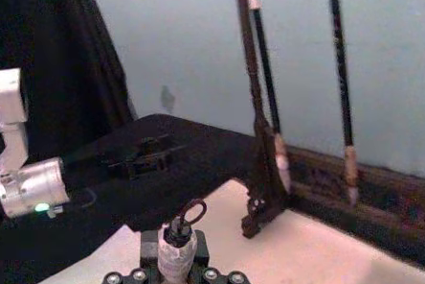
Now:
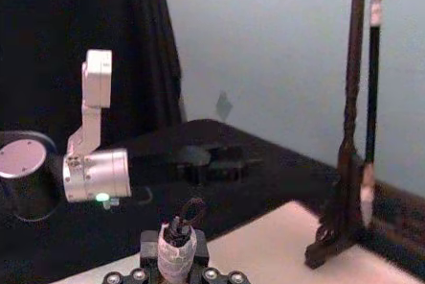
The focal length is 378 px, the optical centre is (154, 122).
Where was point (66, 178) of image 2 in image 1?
[2, 196]
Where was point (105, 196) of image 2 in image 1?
[45, 205]
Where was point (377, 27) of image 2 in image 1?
[257, 10]
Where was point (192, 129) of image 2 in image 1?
[141, 127]
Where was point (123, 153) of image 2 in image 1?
[55, 161]
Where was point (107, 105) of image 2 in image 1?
[24, 119]
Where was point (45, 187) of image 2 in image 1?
out of view
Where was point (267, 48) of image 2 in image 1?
[193, 39]
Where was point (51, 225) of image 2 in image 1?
[7, 244]
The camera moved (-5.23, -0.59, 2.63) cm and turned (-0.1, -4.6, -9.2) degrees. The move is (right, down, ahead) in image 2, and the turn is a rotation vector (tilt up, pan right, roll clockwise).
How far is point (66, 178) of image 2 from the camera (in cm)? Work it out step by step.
In image 1: (2, 196)
Lens distortion: small
Corrected for the turn = (2, 196) rotated by (0.1, 4.6, 9.2) degrees = (27, 171)
Disparity in x = 27 - 66 = -39 px
Pixels from centre = 27 - 154 = -127 px
Depth = (focal length * move right - pixels from centre * move ahead) / disparity = (378 * (-5.23) - (-127) * 2.63) / (-39) = (-1976.94 - (-334.01)) / (-39) = -1642.93 / (-39) = 42.1 cm
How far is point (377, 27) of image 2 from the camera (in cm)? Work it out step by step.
In image 1: (257, 10)
Lens distortion: small
Corrected for the turn = (257, 10) rotated by (0.1, 4.6, 9.2) degrees = (308, 27)
Disparity in x = 308 - 377 = -69 px
Pixels from centre = 308 - 154 = 154 px
Depth = (focal length * move right - pixels from centre * move ahead) / disparity = (378 * (-5.23) - 154 * 2.63) / (-69) = (-1976.94 - 405.02) / (-69) = -2381.96 / (-69) = 34.5 cm
